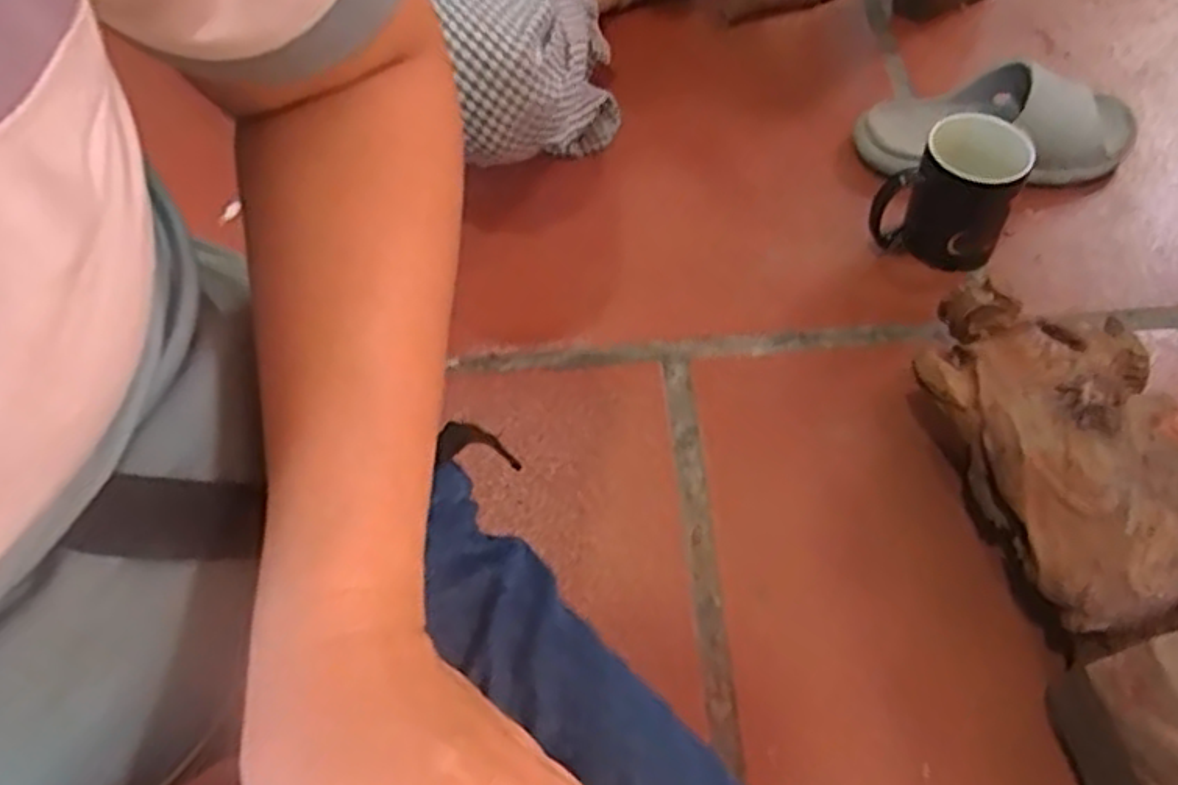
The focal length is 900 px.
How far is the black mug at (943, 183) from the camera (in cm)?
73.5
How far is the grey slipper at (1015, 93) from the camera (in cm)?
81.4
